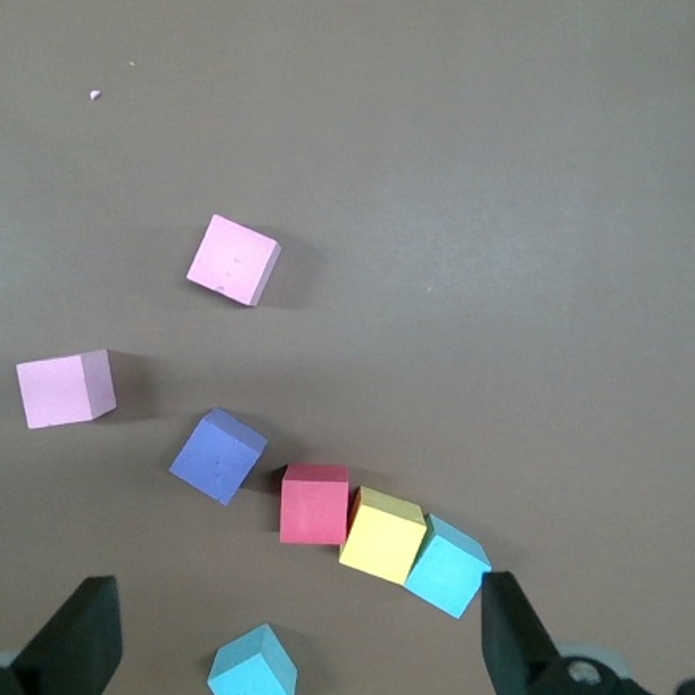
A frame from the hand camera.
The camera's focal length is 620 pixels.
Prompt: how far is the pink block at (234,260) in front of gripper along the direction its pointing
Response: 38.6 centimeters

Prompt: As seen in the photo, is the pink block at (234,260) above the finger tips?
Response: Yes

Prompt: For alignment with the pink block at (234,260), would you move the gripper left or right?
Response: Left

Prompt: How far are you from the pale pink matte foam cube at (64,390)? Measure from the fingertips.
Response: 45.0 centimeters

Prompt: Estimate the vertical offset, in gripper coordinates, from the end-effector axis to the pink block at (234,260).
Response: Up 10.0 centimeters

